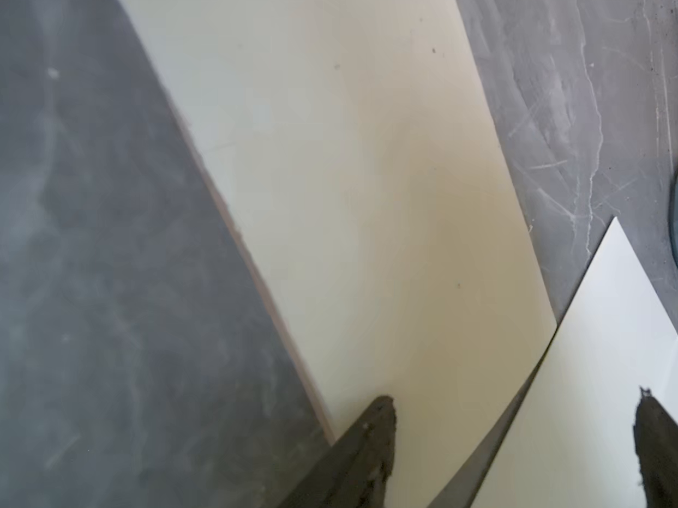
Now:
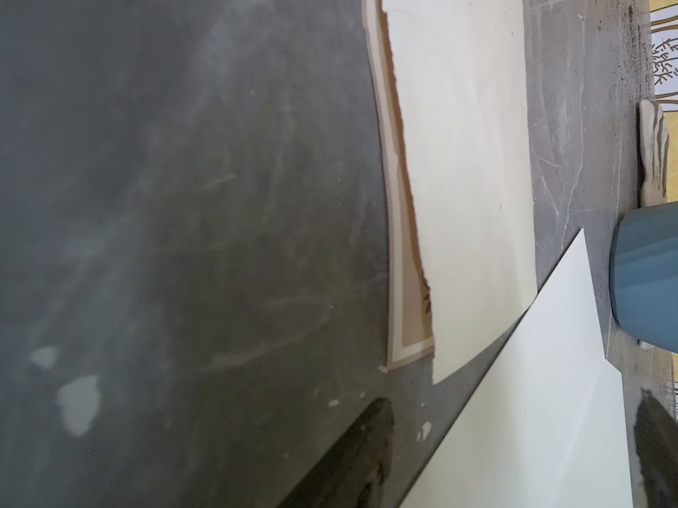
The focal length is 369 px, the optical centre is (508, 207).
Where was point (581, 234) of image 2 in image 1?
[615, 222]
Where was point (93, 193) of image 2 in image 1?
out of view
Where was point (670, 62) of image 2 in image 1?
out of view
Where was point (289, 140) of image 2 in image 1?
[140, 358]
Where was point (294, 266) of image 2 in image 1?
[196, 477]
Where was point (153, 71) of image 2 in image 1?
out of view
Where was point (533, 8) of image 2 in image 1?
out of view
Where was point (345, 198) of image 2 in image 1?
[242, 373]
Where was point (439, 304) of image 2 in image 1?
[413, 407]
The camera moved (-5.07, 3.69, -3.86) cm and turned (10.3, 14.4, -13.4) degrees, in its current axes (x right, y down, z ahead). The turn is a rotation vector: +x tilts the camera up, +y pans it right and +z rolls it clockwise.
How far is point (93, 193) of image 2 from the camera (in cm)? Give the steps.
Match in image 1: out of view, so can't triangulate
Depth: about 6.3 cm
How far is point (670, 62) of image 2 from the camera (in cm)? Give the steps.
Match in image 1: out of view, so can't triangulate
Depth: about 52.2 cm
